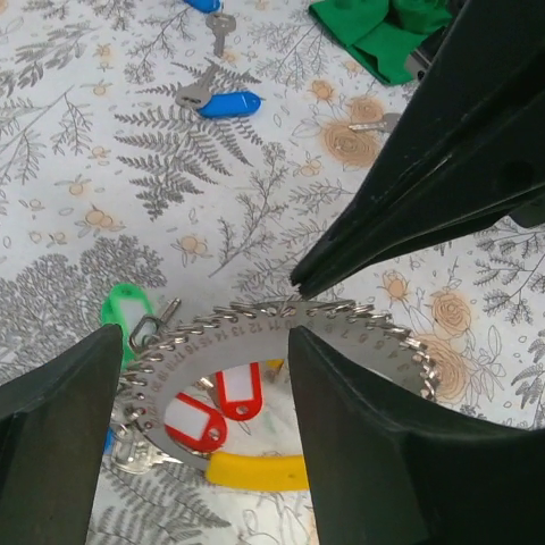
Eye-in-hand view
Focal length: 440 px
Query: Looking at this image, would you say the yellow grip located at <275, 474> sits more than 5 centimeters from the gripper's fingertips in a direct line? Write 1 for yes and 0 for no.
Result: 1
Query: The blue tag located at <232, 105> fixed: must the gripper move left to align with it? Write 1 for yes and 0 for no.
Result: 0
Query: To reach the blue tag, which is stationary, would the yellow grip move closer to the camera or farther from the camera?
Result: Farther
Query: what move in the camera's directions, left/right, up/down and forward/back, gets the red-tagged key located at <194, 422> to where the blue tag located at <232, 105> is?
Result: 2.3 centimeters to the right, then 19.8 centimeters up, then 10.5 centimeters forward
